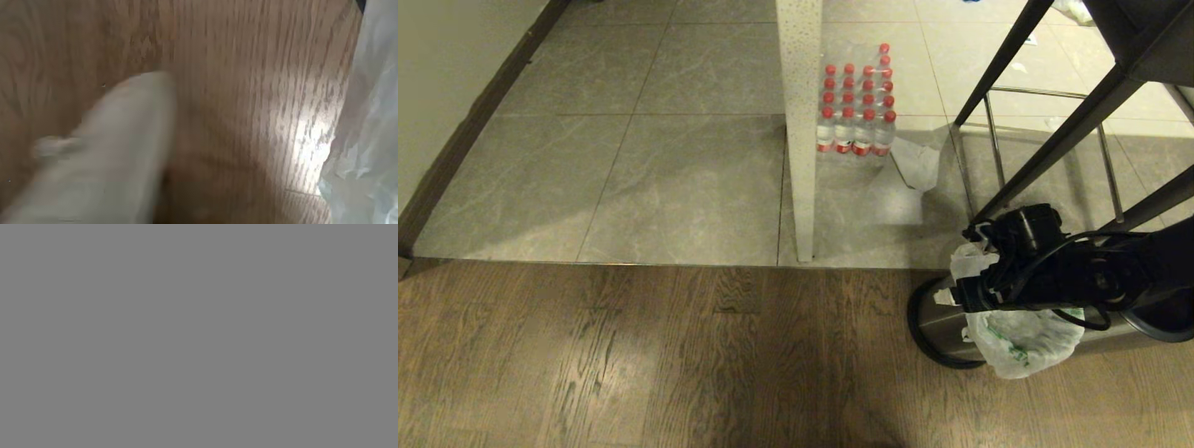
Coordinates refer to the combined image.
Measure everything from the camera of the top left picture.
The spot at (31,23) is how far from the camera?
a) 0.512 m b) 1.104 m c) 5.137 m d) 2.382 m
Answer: a)
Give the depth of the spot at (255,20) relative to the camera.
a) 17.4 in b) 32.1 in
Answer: a)
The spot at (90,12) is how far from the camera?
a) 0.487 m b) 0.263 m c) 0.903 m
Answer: a)
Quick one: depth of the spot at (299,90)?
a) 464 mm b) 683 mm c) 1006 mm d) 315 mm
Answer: a)
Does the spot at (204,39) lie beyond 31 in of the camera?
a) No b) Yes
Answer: a)
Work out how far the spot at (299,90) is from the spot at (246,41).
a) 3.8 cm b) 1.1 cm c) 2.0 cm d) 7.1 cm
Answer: d)
